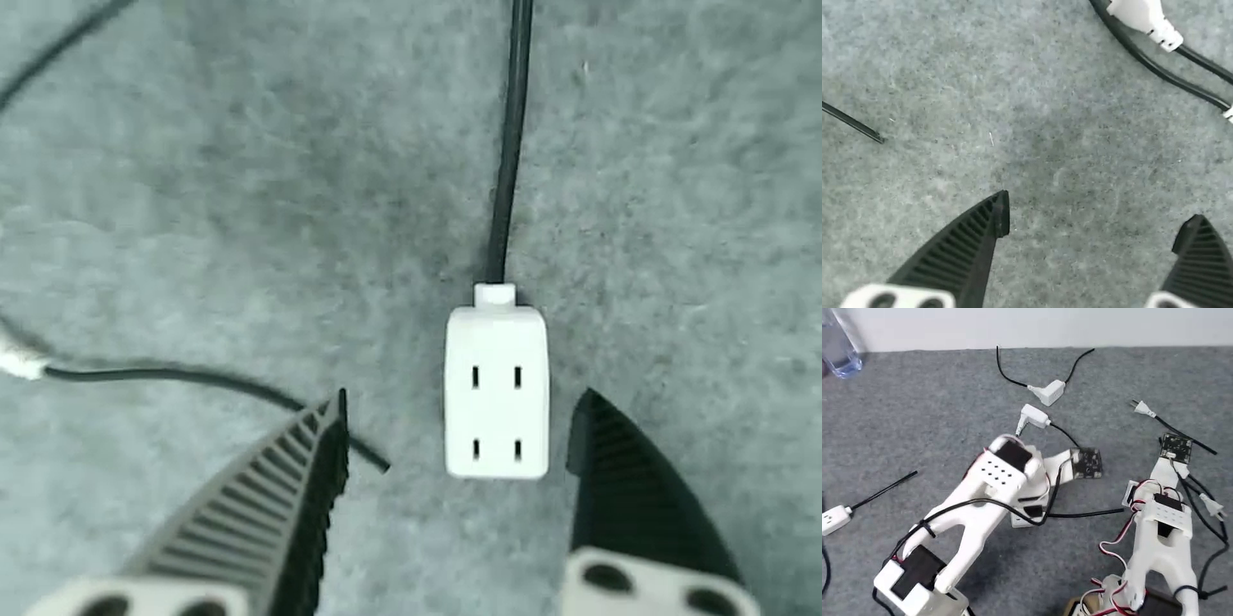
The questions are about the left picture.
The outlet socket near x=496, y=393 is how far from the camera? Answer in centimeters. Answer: 15.7 centimeters
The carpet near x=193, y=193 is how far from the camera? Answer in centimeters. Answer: 18.2 centimeters
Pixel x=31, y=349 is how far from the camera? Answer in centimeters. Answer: 21.3 centimeters
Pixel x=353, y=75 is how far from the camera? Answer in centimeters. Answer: 16.3 centimeters
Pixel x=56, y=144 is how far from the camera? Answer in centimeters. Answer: 18.3 centimeters
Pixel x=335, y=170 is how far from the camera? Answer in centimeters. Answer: 17.3 centimeters
